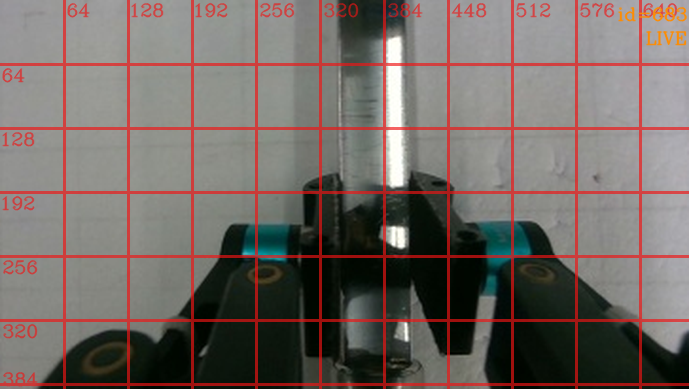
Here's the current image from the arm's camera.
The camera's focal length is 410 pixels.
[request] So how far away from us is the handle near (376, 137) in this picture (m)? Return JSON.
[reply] {"estimate_m": 0.093}
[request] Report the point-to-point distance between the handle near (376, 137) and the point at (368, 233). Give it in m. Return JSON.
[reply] {"estimate_m": 0.022}
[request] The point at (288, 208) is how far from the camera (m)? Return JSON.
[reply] {"estimate_m": 0.113}
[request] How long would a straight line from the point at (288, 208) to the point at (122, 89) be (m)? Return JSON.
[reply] {"estimate_m": 0.059}
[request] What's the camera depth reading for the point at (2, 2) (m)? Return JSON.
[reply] {"estimate_m": 0.117}
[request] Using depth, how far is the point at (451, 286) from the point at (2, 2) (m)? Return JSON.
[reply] {"estimate_m": 0.147}
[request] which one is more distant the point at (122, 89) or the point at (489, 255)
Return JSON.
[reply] {"estimate": "point at (122, 89)"}
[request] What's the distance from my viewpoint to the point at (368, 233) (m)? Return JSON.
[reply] {"estimate_m": 0.089}
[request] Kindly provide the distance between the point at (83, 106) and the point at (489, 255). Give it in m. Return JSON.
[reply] {"estimate_m": 0.115}
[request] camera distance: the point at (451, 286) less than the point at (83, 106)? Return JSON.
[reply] {"estimate": true}
